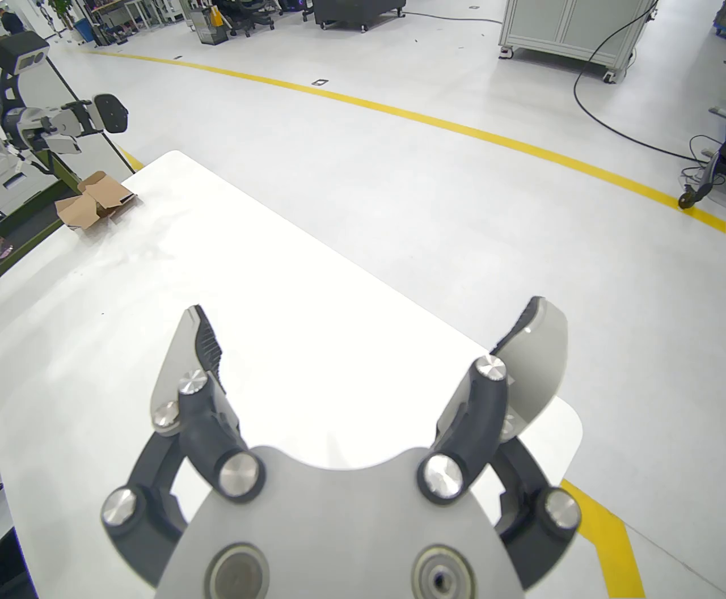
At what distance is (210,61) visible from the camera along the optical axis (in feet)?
7.797

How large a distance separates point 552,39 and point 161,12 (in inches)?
164.60

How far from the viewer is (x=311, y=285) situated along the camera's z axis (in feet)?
1.387

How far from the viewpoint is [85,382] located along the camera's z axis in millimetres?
379

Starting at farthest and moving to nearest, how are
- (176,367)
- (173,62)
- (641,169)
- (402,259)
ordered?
1. (173,62)
2. (641,169)
3. (402,259)
4. (176,367)

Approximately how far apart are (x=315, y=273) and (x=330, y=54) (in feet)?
10.098

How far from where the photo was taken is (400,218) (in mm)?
1313

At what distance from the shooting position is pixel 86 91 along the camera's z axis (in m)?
2.271

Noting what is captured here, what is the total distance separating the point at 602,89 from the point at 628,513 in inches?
106.01

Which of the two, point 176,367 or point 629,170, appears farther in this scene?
point 629,170

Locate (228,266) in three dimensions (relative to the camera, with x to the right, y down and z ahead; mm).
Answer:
(-223, -26, 461)

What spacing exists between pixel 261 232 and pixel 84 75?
3998 mm

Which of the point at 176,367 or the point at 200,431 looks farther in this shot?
the point at 176,367

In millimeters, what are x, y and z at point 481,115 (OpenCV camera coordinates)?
(820, -1112, 1770)

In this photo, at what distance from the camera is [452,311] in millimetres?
1023

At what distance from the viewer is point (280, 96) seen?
210.6cm

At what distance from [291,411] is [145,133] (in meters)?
2.387

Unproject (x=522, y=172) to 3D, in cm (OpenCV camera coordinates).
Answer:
(87.7, -58.8, 141.6)

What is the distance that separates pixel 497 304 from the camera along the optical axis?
1.016 meters

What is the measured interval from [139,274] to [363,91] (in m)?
2.233

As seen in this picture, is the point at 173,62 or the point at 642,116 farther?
the point at 173,62

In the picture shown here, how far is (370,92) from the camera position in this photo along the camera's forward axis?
6.793 feet

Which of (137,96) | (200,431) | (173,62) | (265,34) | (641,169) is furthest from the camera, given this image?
(265,34)
